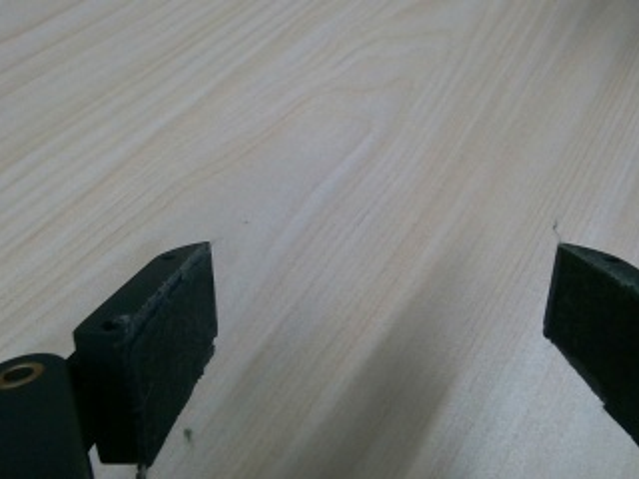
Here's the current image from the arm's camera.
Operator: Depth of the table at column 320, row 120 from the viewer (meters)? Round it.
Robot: 0.17
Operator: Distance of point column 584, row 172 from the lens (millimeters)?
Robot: 162
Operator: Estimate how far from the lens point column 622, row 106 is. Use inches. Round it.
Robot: 7
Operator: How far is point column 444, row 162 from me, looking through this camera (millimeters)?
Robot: 161
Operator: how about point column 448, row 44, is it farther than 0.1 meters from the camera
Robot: Yes
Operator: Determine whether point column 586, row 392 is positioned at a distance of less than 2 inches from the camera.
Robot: No
